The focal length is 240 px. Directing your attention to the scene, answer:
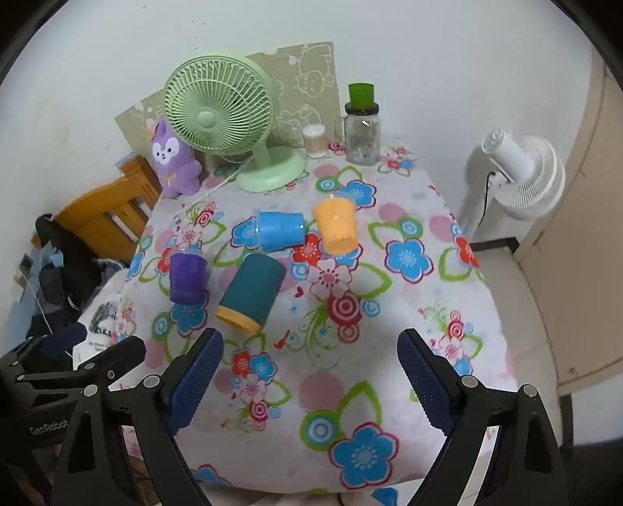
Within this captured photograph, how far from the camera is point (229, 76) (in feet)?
0.849

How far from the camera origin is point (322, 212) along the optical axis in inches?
14.40

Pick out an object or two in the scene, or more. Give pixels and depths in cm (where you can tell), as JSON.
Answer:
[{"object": "orange cup", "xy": [337, 225], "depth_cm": 35.0}, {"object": "white fan", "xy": [522, 171]}, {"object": "light blue cup", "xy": [281, 231], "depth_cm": 36.7}, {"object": "purple cup", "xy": [188, 278], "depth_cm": 34.8}]

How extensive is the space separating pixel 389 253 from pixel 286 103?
1.445 ft

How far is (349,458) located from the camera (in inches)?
8.76

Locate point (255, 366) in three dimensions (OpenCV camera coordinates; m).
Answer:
(-0.075, 0.139, 0.309)

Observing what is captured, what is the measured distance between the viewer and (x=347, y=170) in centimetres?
50.6

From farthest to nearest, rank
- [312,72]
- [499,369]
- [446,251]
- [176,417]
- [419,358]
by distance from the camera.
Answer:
[312,72] > [446,251] > [499,369] > [419,358] > [176,417]

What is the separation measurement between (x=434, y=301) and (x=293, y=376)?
0.747 ft

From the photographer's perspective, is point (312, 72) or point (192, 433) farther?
point (312, 72)

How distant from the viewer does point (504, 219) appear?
924mm

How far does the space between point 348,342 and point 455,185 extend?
75.5 cm

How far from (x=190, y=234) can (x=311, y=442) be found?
46.0 cm

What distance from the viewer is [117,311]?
399 mm

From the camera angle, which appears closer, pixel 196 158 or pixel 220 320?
pixel 220 320

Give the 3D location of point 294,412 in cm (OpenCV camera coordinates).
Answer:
(-2.0, 18.8, 26.8)

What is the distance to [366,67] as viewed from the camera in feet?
1.364

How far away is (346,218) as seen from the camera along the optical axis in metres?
0.353
